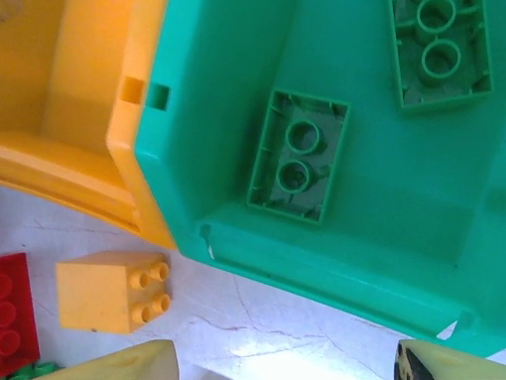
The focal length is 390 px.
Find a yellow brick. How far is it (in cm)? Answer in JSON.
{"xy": [110, 291], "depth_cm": 17.4}
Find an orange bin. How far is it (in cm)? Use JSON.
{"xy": [56, 74], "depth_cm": 20.3}
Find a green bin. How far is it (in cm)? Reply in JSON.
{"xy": [383, 174], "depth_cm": 16.6}
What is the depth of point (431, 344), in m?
0.085
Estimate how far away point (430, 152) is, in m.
0.161
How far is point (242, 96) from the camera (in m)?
0.143
